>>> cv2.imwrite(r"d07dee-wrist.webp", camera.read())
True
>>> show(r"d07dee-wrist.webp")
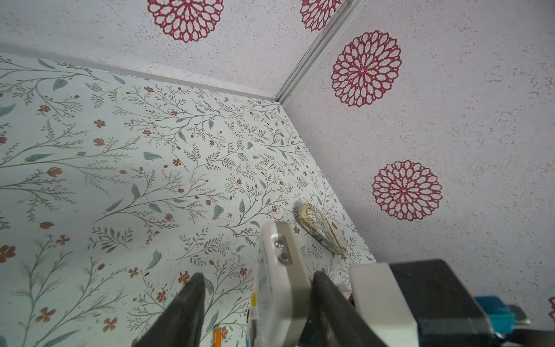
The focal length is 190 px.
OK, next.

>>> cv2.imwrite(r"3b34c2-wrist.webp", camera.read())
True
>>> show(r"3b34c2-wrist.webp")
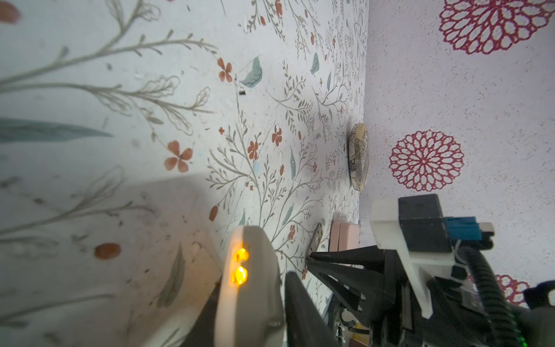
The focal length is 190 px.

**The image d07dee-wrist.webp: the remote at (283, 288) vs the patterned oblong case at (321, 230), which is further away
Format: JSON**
{"result": "patterned oblong case"}

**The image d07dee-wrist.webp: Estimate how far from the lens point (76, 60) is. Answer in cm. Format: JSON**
{"result_cm": 39.6}

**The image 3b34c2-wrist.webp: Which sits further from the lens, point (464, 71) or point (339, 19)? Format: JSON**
{"result": "point (464, 71)"}

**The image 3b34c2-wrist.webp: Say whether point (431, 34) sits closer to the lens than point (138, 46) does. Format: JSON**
{"result": false}

